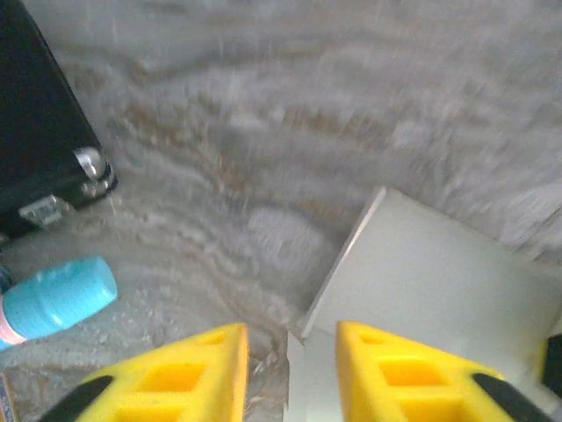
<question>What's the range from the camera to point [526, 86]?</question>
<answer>0.426 meters</answer>
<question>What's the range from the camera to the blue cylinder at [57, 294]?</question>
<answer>0.229 meters</answer>
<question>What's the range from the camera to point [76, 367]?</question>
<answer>0.256 meters</answer>
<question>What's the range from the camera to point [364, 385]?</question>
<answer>0.061 meters</answer>
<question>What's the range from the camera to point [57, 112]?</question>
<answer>0.245 meters</answer>
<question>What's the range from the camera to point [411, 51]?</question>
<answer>0.410 meters</answer>
